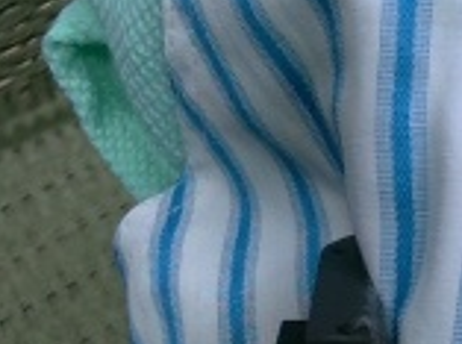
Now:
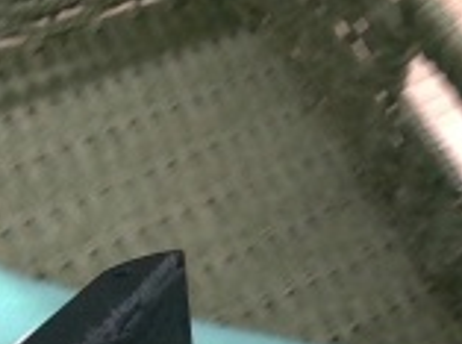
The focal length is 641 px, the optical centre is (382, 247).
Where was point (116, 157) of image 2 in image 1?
hidden
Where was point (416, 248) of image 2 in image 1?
out of view
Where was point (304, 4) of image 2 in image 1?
out of view
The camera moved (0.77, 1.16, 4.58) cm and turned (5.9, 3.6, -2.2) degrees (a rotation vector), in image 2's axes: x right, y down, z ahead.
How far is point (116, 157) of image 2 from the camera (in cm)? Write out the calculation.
Match in image 1: hidden, so can't triangulate
Estimated depth ≈ 26.8 cm
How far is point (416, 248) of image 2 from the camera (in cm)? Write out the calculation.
Match in image 1: out of view, so can't triangulate
Estimated depth ≈ 25.8 cm
